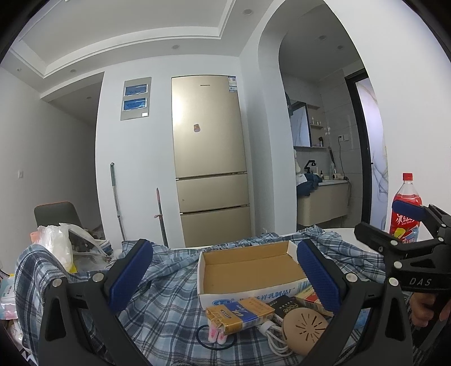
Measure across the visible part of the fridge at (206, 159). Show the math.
Real size ≈ 51.4 cm
Opposite edges: (174, 163), (245, 155)
Size in pixels = √((245 - 174)² + (163 - 155)²) = 71 px
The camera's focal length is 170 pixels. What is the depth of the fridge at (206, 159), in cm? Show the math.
Depth = focal length × real size / size in pixels = 170 × 51.4 / 71 = 123.1 cm
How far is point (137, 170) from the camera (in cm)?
155.9
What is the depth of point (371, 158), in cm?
142.7
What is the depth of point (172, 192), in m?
1.653
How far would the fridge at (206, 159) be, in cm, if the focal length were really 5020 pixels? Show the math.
Depth = focal length × real size / size in pixels = 5020 × 51.4 / 71 = 3634.2 cm
